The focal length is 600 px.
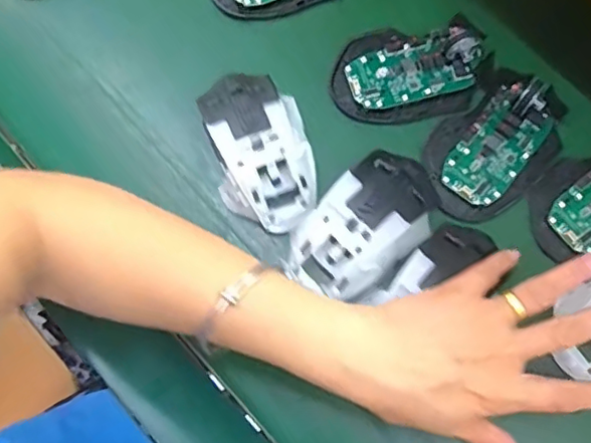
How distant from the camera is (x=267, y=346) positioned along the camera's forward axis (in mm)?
329

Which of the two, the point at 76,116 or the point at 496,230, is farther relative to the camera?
the point at 76,116

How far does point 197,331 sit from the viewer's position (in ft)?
1.079

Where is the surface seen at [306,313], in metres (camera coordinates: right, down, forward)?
(0.006, 0.051, 0.327)

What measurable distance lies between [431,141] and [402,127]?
23mm

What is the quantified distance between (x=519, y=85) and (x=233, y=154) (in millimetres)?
202

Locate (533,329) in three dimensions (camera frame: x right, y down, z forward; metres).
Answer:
(0.134, 0.061, 0.327)

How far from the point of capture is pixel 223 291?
32.1 cm

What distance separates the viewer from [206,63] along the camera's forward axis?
1.459 ft

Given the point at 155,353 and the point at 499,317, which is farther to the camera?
the point at 155,353

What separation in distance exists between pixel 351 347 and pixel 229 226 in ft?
0.433

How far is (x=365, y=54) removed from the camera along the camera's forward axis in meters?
0.436

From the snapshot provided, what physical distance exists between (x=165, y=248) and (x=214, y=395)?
115mm

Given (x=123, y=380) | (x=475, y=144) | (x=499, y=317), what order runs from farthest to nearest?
(x=475, y=144)
(x=123, y=380)
(x=499, y=317)

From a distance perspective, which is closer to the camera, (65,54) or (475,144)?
(475,144)

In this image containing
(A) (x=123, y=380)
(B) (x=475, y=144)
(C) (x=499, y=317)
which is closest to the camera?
(C) (x=499, y=317)

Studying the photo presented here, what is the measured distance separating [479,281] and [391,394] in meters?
0.086

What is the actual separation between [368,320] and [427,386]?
47mm

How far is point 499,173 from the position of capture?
406 mm

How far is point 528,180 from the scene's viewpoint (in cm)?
41.1

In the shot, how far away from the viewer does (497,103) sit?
1.373ft

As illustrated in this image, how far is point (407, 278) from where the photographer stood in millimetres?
360

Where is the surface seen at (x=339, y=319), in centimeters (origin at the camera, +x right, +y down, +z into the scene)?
(2.5, 5.5, 32.8)
